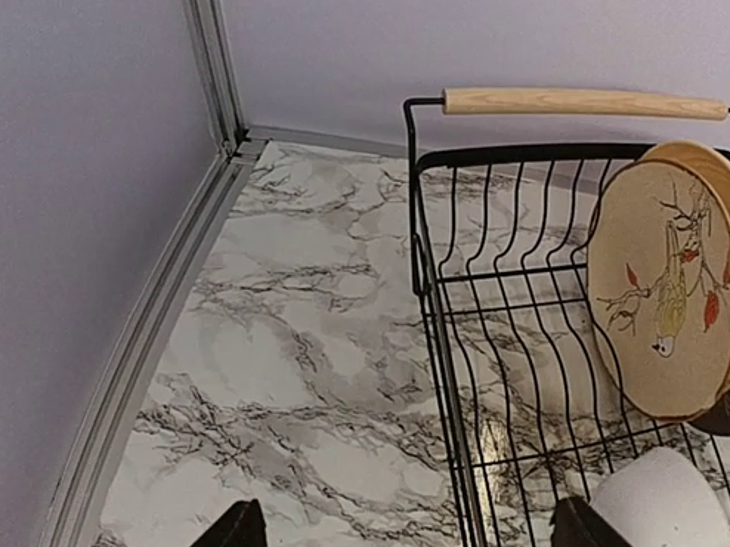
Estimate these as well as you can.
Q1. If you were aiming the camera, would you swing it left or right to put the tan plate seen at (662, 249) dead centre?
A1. right

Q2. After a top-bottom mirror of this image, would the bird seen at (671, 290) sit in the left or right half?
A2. right

